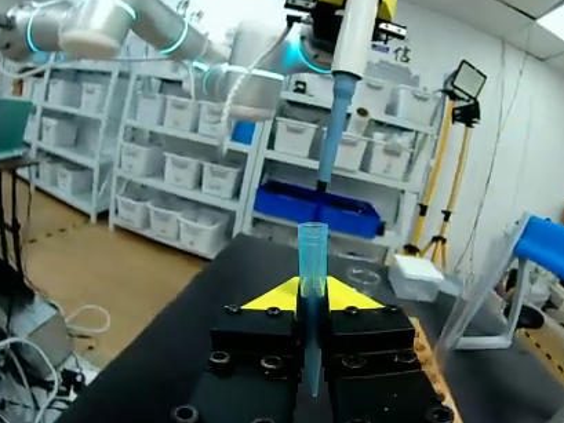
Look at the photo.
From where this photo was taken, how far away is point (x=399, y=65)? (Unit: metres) 2.1
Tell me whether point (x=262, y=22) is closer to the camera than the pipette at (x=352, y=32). no
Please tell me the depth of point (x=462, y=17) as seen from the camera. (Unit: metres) 1.9
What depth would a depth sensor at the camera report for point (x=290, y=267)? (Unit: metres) 0.7
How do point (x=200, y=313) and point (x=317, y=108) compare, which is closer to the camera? point (x=200, y=313)
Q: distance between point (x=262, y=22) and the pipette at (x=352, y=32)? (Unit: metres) 0.3
